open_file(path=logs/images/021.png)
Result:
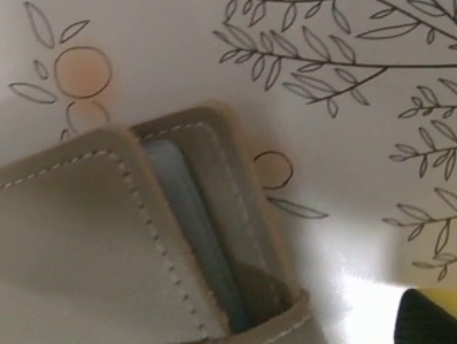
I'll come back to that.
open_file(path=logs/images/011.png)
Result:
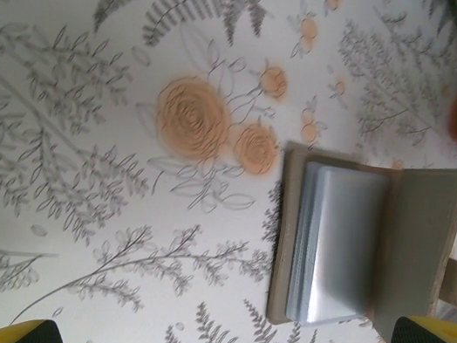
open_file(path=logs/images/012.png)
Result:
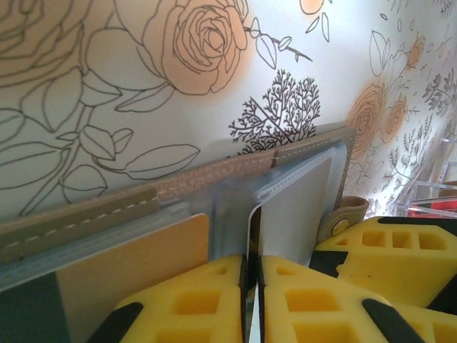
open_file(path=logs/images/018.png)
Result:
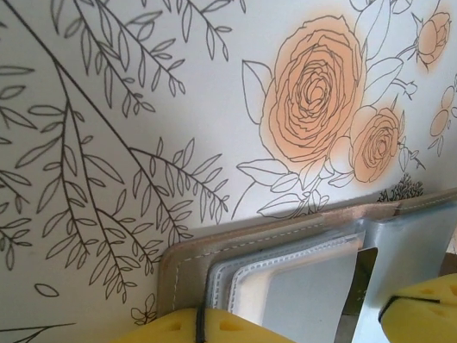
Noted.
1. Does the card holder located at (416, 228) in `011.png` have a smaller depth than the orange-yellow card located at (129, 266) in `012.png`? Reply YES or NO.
NO
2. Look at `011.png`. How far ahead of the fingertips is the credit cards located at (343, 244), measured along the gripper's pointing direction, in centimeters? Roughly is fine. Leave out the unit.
11
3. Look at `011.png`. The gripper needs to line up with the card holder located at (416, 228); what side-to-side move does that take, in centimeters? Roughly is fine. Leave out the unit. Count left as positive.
-11
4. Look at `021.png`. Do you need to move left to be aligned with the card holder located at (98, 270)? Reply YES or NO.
YES
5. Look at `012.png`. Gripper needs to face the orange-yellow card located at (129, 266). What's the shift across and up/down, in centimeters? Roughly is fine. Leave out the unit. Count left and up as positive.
[3, 2]
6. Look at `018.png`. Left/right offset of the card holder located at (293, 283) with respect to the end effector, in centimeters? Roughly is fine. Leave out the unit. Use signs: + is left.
-3
